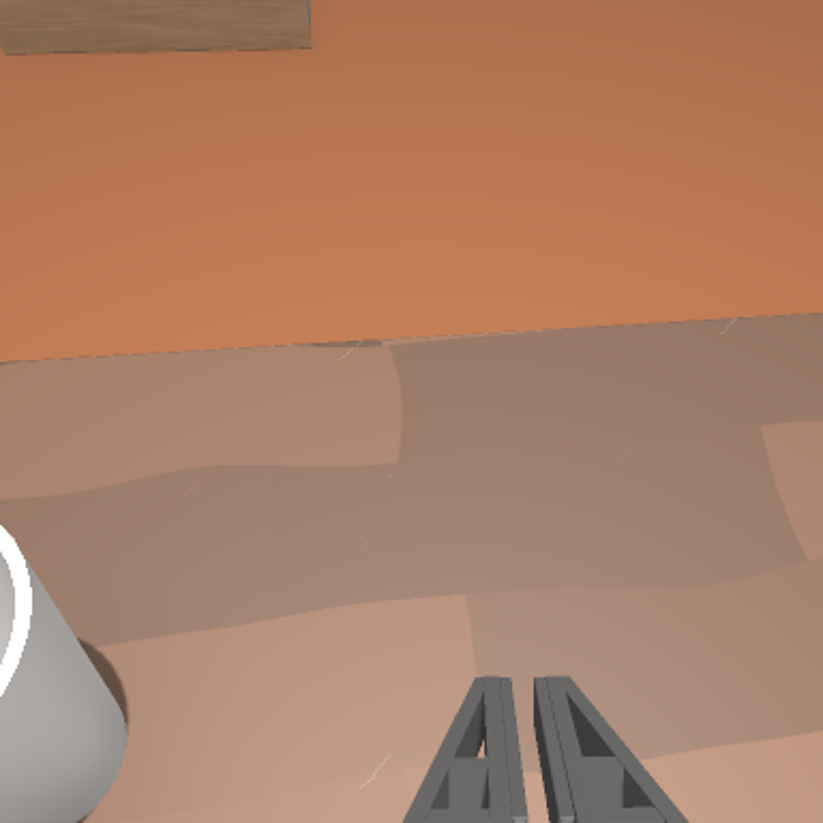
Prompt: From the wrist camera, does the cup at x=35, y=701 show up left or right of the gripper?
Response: left

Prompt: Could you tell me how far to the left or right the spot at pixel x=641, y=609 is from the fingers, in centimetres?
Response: 5 centimetres right

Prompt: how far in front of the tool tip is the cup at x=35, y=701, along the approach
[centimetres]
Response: 3 centimetres

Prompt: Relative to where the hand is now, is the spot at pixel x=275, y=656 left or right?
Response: left

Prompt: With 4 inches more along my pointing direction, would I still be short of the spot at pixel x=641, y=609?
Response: yes

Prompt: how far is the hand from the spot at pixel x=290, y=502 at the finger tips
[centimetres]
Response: 17 centimetres

